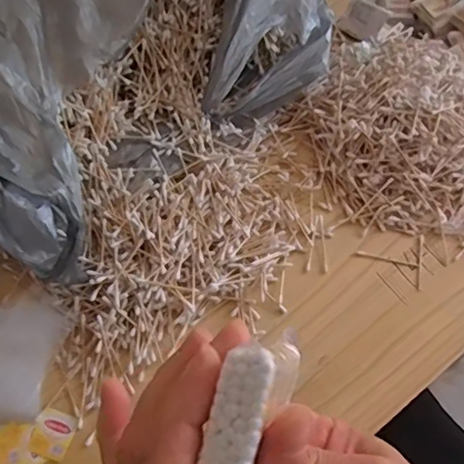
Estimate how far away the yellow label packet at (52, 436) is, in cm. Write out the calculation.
Edges: (62, 412), (40, 457)
Real size ~ 5.0 cm
Size in pixels = sqrt((62 - 40)**2 + (457 - 412)**2) = 50 px
Focal length ~ 550 px
Depth = focal length * real size / size in pixels = 550 * 5.0 / 50 = 55.0 cm
